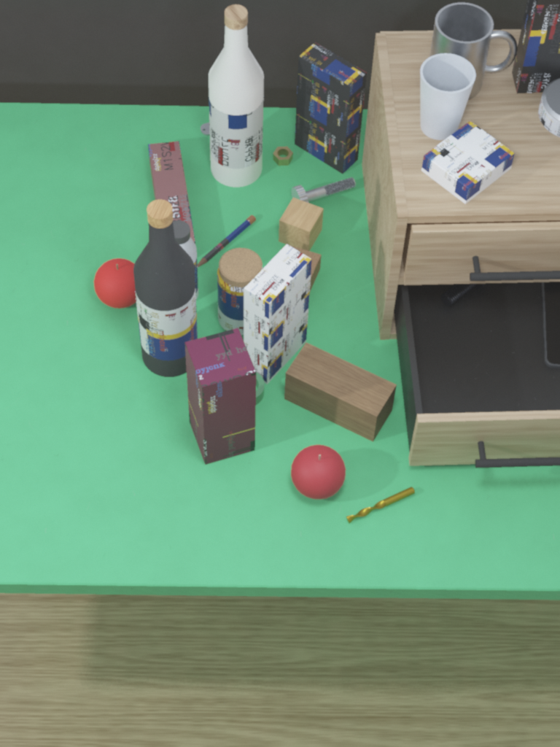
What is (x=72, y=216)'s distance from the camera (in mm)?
2055

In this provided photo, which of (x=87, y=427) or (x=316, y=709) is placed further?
(x=316, y=709)

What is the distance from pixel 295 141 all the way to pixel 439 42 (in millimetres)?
403

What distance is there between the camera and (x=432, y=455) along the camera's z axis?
1804mm

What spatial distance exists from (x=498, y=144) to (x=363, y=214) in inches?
13.64

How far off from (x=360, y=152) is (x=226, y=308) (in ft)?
1.282

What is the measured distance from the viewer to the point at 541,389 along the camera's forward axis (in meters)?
1.891

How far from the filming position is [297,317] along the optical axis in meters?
1.864

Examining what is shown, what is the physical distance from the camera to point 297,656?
253.3cm

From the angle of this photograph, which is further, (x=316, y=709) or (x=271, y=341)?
(x=316, y=709)

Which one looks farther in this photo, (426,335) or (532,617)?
(532,617)

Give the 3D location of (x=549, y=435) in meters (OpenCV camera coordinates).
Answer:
(0.335, 0.077, 1.775)

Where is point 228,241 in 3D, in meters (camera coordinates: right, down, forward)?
(-0.073, -0.187, 2.027)

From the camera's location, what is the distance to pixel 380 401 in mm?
1819

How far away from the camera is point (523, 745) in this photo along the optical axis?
245.3cm

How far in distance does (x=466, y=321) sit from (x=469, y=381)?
9.8 centimetres

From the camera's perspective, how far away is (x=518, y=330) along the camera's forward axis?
1.943m
